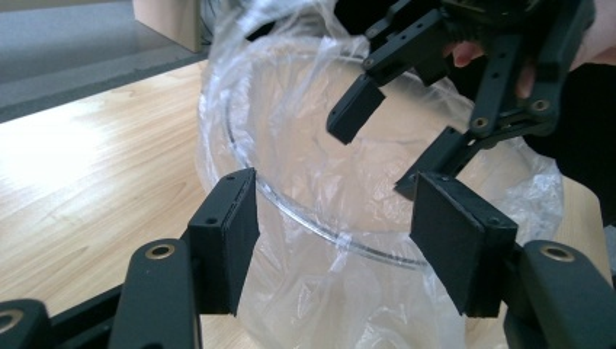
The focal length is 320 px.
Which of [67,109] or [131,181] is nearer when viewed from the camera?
[131,181]

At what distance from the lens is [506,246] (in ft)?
0.223

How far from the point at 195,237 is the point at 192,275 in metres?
0.010

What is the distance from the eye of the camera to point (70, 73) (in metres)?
1.478

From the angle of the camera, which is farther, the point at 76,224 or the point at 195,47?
the point at 195,47

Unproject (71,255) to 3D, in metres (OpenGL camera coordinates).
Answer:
(-0.180, -0.061, -0.239)

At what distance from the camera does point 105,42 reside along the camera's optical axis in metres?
1.747

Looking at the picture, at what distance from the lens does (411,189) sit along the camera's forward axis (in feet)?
0.505

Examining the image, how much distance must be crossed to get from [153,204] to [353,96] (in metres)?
0.208

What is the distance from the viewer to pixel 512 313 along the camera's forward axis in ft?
0.222

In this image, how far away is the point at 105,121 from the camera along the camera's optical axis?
352 millimetres

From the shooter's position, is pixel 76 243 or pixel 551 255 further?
pixel 76 243

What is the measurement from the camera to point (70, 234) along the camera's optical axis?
9.85 inches

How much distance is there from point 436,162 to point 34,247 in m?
0.289

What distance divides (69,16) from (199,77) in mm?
2046

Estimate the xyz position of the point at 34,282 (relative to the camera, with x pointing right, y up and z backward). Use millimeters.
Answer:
(-192, -76, -220)

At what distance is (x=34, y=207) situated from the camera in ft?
0.854
